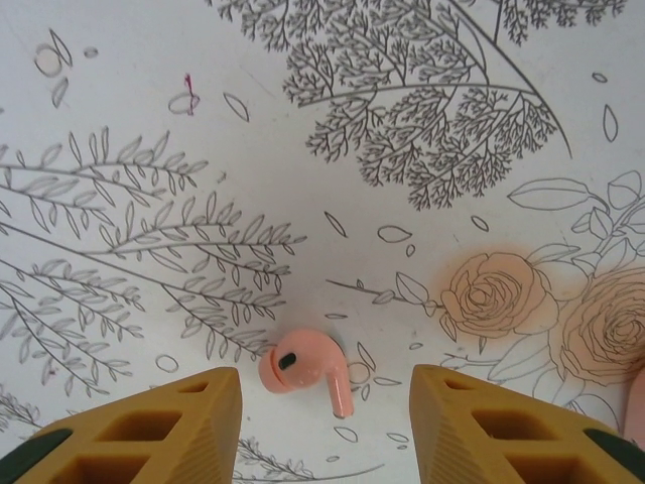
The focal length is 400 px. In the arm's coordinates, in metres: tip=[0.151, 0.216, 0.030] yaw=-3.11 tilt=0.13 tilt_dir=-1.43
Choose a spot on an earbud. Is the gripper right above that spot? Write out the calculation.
Earbud: pixel (305, 357)
Where the gripper would land: (326, 348)
Gap right in the image ~ -0.006 m
Gap up in the image ~ -0.002 m
Image right, in the arm's axes = (cos(yaw), sin(yaw)) = (cos(-3.11), sin(-3.11)) = (-1.000, -0.032)
Image up, in the arm's axes = (-sin(yaw), cos(yaw)) = (0.032, -1.000)
Move = gap right * image right + gap up * image up = -0.006 * (-1.000, -0.032) + (-0.002) * (0.032, -1.000) = (0.006, 0.002) m
New position = tip + move = (0.151, 0.216) + (0.006, 0.002) = (0.157, 0.218) m
Length of the move = sqrt(0.006**2 + 0.002**2) = 0.006 m
Lined up (within 0.02 m)? 0.006 < 0.02, so yes
